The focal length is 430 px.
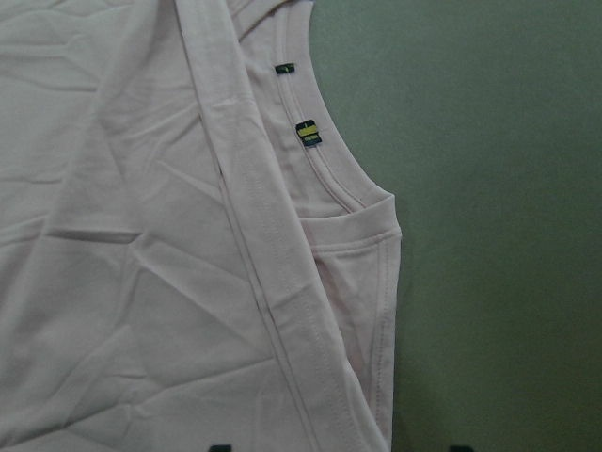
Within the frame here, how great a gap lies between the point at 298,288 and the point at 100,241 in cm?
12.1

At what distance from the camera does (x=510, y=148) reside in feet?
0.828

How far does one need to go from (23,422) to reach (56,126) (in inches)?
6.96

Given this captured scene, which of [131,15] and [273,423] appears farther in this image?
[131,15]

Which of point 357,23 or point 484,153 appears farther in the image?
point 357,23

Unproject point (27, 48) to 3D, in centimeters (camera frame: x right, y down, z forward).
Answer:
(-19.2, -12.3, 30.3)

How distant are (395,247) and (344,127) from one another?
8.1 cm

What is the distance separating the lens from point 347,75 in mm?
276

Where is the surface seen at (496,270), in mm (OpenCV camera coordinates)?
(104, 25, 232)

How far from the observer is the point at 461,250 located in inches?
9.33

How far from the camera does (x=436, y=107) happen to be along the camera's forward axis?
0.867 feet

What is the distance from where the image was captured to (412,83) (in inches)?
10.66

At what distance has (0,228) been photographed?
263 mm

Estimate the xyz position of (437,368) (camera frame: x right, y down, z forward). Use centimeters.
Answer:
(6.9, 7.3, 22.0)

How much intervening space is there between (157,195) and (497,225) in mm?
196

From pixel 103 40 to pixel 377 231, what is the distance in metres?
0.229

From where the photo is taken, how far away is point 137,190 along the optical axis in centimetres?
26.2

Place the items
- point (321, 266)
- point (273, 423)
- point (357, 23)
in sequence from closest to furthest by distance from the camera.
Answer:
point (273, 423)
point (321, 266)
point (357, 23)

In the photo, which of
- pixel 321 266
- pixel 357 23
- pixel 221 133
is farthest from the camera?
pixel 357 23

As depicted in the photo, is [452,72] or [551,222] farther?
[452,72]

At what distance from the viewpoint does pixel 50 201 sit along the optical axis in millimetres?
265

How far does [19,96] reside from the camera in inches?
11.49

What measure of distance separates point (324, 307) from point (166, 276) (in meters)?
0.091
